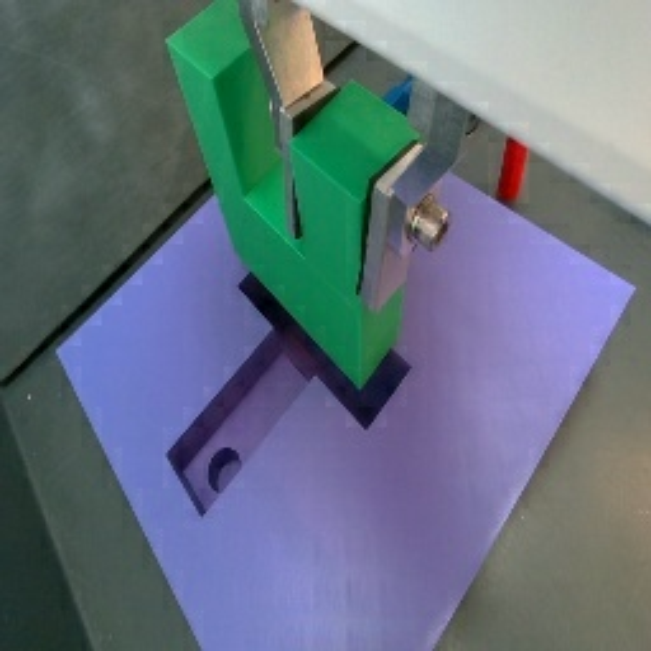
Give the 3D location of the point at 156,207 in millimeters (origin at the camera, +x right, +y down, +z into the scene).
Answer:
(-140, -79, 345)

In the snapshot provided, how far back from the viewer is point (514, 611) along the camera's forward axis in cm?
19.3

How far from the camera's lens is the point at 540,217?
0.29m

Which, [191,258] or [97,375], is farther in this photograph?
[191,258]

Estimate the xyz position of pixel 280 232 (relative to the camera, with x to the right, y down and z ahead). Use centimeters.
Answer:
(-1.6, -3.0, 16.9)

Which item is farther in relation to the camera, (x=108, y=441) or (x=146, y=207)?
(x=146, y=207)

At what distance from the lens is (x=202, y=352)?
22.3cm

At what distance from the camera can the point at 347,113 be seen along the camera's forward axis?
0.13 m

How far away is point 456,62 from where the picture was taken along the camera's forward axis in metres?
0.07

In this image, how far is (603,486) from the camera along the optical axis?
0.687 feet

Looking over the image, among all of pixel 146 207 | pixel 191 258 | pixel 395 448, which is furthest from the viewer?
pixel 146 207

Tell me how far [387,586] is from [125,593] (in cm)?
15.8

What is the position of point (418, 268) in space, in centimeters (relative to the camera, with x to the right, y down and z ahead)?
(5.6, -2.5, 22.3)

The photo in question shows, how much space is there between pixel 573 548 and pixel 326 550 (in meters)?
0.13

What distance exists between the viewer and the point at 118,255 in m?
0.33

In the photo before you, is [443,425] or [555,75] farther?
[443,425]

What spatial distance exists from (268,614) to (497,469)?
4.21 inches

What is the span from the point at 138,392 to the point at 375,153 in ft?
0.54

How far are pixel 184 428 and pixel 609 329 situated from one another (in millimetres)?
212

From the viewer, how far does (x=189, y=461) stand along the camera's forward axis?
21.6 centimetres

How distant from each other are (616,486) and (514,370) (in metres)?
0.08

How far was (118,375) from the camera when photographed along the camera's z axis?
8.88 inches

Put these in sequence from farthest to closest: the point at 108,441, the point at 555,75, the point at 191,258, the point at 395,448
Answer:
the point at 191,258 → the point at 108,441 → the point at 395,448 → the point at 555,75
